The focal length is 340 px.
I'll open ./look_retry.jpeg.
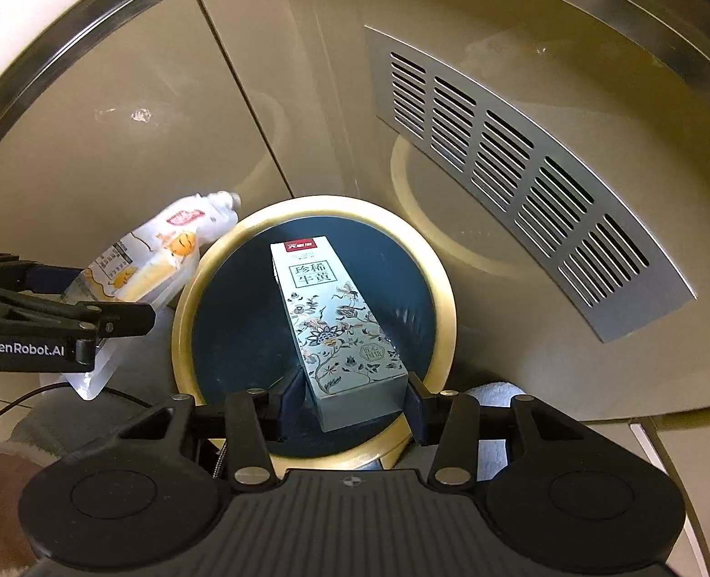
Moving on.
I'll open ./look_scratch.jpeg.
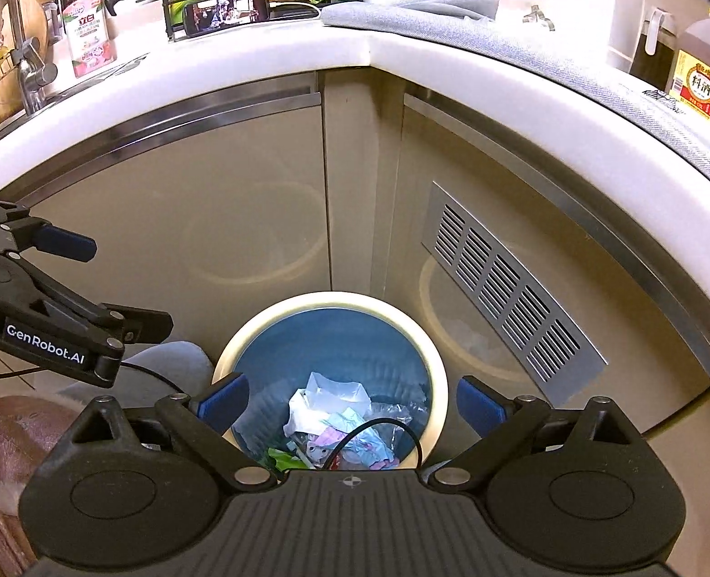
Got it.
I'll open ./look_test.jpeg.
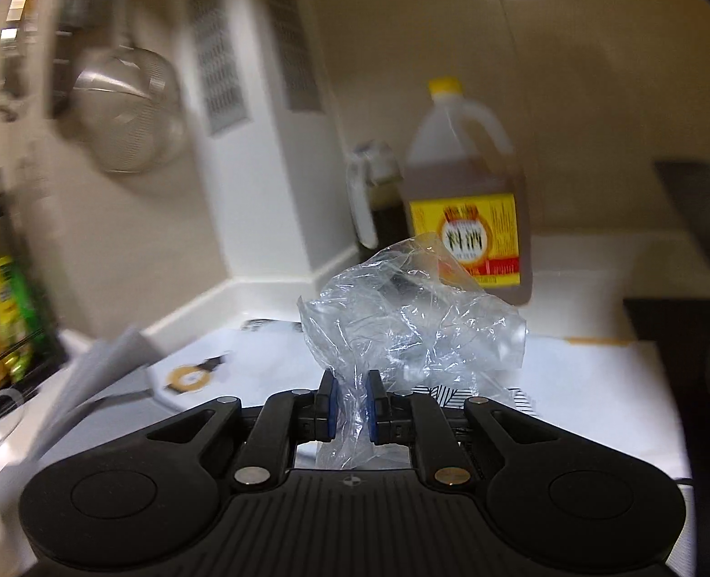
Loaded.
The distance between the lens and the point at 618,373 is 0.18 metres.
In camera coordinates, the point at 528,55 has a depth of 0.31 metres.
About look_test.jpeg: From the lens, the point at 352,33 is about 0.39 metres away.
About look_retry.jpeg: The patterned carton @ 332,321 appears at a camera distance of 0.14 metres.
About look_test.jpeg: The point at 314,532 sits 0.04 metres from the camera.
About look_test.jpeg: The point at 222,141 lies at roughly 0.39 metres from the camera.
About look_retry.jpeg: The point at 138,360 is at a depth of 0.30 metres.
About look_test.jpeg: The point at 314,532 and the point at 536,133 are 0.45 metres apart.
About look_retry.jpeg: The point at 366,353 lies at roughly 0.13 metres from the camera.
